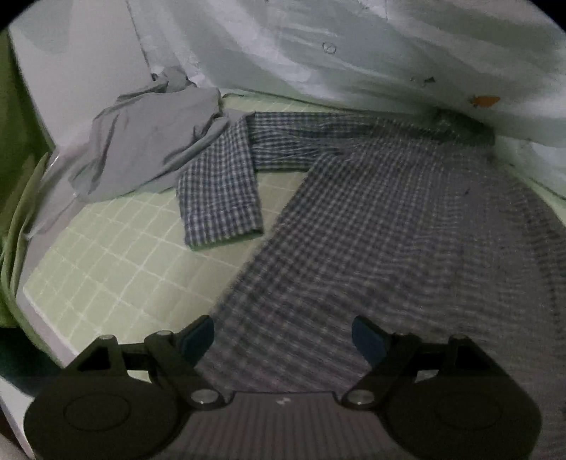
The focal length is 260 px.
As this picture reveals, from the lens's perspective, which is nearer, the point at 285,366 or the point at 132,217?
the point at 285,366

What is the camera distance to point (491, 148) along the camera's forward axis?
1.324 ft

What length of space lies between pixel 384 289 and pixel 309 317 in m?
0.089

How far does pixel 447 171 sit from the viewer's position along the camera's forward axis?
1.183 ft

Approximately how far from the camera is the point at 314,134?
42.6cm

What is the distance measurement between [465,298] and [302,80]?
1.802ft

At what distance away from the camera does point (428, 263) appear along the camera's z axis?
0.263 metres

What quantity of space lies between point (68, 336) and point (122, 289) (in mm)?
100

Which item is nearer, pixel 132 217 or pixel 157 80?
pixel 132 217

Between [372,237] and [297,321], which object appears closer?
[297,321]

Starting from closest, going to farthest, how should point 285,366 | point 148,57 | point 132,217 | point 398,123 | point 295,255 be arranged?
point 285,366 → point 295,255 → point 132,217 → point 398,123 → point 148,57

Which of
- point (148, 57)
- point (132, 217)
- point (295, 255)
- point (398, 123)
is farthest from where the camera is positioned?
point (148, 57)

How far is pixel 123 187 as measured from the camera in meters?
0.381

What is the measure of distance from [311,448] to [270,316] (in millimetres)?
203

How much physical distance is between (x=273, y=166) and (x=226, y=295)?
22.8 centimetres

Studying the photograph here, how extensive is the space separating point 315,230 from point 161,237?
0.656ft

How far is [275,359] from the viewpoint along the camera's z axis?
0.221 m

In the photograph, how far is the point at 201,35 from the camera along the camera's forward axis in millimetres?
494

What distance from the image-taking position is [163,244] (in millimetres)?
312

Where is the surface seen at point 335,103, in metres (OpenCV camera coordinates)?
(0.122, -0.351, 0.524)

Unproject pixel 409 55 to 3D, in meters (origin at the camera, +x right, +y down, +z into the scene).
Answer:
(0.241, -0.379, 0.345)

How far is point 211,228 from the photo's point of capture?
0.994 feet

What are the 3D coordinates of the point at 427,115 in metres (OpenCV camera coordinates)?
(0.317, -0.305, 0.450)
